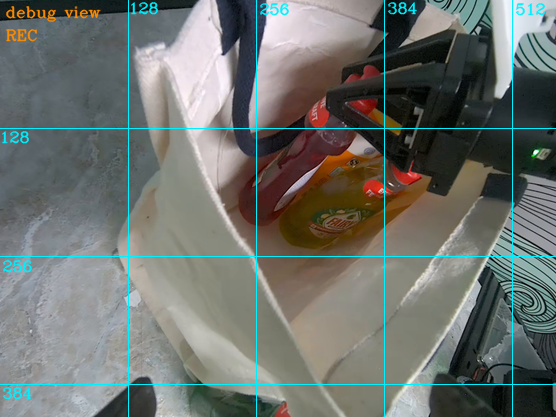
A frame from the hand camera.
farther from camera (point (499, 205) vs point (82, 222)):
Point (82, 222)
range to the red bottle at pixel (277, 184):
11.4 inches
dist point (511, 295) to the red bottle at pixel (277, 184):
26.6 inches
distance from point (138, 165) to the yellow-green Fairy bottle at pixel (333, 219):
9.2 inches
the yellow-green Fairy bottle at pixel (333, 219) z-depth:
12.5 inches
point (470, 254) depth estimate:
7.2 inches
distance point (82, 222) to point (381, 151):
11.6 inches
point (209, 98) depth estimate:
6.5 inches
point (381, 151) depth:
8.6 inches
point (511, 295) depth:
24.1 inches
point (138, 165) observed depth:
13.2 inches
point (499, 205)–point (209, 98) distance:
9.4 inches
